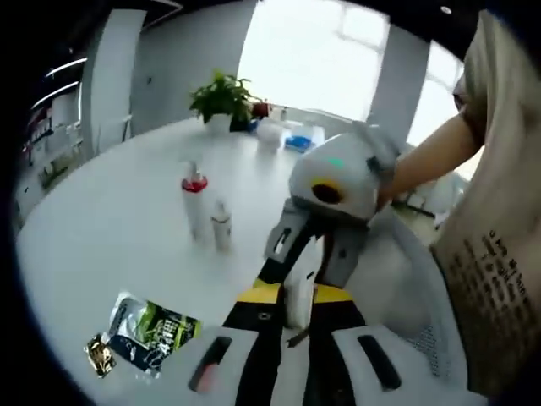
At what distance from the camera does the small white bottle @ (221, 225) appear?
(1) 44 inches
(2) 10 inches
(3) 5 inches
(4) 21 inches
2
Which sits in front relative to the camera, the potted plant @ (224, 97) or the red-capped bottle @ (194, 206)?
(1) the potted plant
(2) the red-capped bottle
2
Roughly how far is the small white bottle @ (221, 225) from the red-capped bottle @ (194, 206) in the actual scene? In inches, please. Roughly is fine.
2 inches
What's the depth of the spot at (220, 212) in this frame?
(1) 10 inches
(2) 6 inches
1
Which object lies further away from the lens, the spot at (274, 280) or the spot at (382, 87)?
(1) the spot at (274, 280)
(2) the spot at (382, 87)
2
